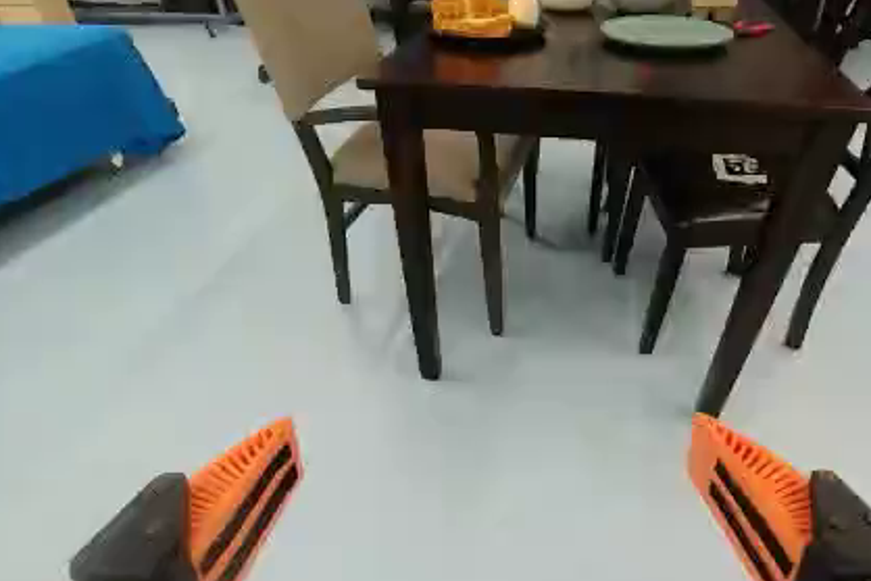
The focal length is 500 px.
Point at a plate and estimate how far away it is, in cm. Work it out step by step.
Location: (657, 32)
Endpoints: (603, 33), (732, 33)
Apparent size = 732 - 603 = 129 px
Physical size ≈ 25.3 cm
Depth = focal length × physical size / apparent size = 500 × 25.3 / 129 = 98.1 cm
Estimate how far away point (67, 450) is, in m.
1.10
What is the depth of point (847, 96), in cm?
71.5
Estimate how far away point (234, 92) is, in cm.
296.4
